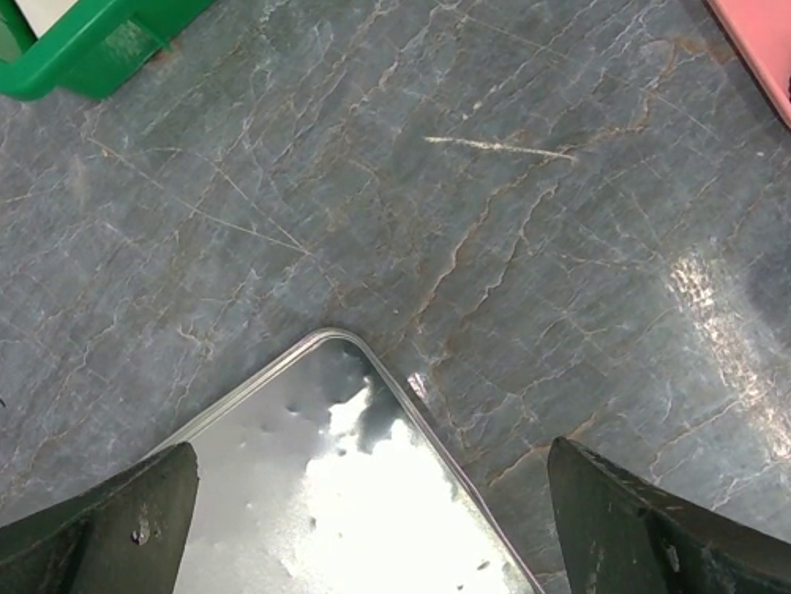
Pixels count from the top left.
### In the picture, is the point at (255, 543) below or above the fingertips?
Below.

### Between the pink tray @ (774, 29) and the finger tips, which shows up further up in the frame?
The pink tray @ (774, 29).

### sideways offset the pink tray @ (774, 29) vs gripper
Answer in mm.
164 millimetres right.

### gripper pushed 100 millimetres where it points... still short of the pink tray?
Yep.

